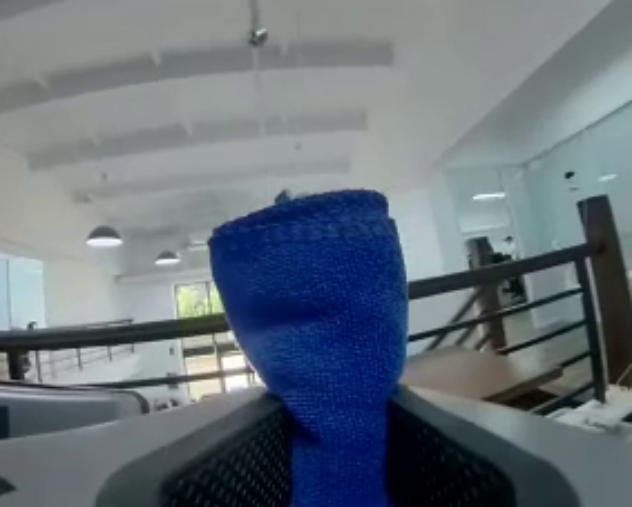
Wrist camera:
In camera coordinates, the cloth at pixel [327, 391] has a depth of 0.1 m.
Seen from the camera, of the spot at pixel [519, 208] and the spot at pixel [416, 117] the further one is the spot at pixel [519, 208].
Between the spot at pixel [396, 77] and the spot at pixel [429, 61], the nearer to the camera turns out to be the spot at pixel [429, 61].
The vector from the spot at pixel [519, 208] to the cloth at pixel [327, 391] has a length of 5.1 m.
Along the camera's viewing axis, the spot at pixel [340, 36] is 3.4 m out.
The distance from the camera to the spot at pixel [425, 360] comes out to 1.2 m.
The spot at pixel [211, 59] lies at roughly 3.4 m from the camera.
